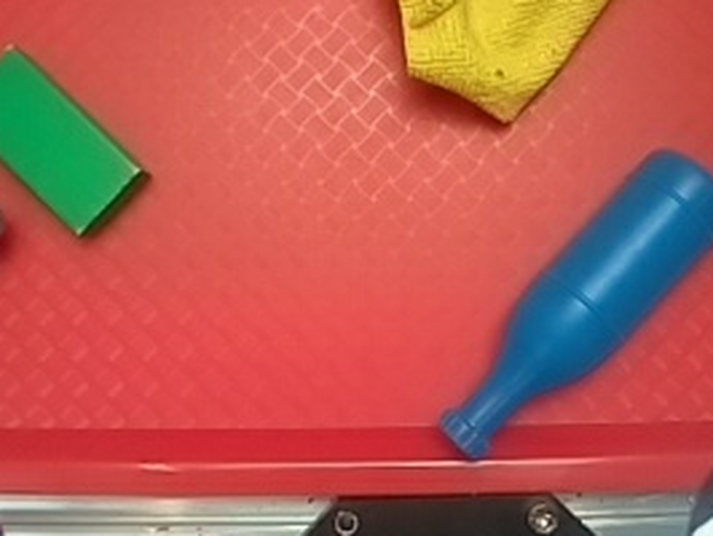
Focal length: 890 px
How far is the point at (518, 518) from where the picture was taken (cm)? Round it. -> 28 centimeters
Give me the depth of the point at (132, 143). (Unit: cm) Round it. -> 30 centimeters
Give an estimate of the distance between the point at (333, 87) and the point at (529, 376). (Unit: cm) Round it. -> 11 centimeters
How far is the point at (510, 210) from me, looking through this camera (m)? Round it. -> 0.29 meters
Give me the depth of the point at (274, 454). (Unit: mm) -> 283 millimeters
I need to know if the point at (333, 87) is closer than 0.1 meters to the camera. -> nope
